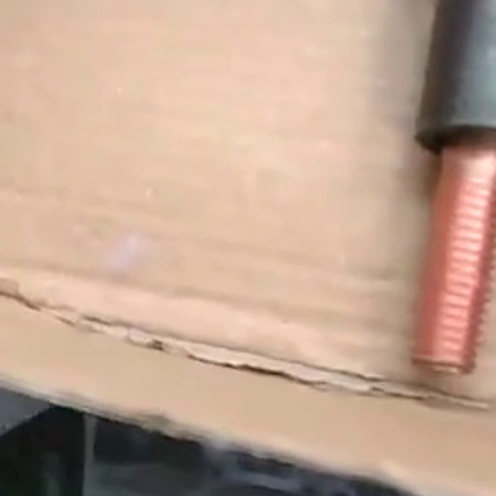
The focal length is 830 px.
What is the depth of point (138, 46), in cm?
14.9
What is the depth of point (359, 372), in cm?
13.3
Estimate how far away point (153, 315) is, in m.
0.142
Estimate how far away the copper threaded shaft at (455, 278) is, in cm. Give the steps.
Physical size ~ 3.6 cm
Edge pixels: (439, 370), (481, 131)
Size in the image = sqrt((481 - 439)**2 + (370 - 131)**2) = 243 px
Depth = focal length * physical size / size in the image = 830 * 3.6 / 243 = 12.3 cm
